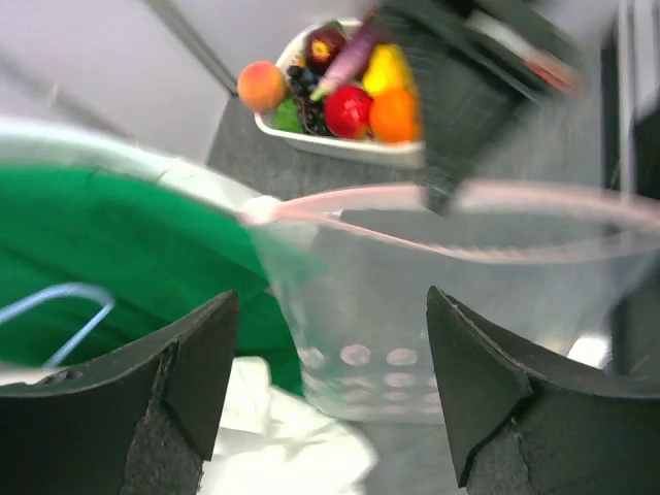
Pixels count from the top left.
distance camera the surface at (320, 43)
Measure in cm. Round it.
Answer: 61 centimeters
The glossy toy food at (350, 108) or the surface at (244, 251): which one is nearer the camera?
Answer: The surface at (244, 251)
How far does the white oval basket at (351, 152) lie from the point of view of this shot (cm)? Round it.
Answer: 62 centimeters
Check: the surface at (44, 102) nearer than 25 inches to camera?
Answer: Yes
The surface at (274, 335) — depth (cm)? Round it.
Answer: 53 centimeters
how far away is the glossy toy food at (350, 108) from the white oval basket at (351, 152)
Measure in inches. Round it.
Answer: 3 inches
